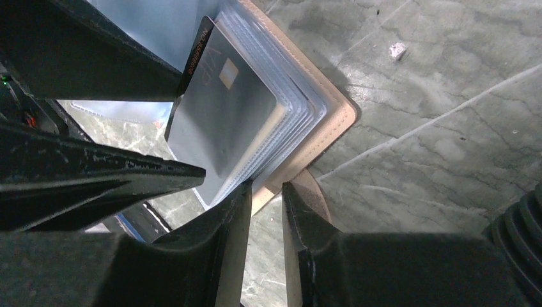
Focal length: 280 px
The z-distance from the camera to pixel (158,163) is 11.0 centimetres.
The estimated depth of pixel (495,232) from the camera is 9.3 centimetres.
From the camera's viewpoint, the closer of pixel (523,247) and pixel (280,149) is pixel (523,247).
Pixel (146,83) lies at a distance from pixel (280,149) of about 7.4 centimetres.
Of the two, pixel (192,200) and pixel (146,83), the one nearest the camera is pixel (146,83).
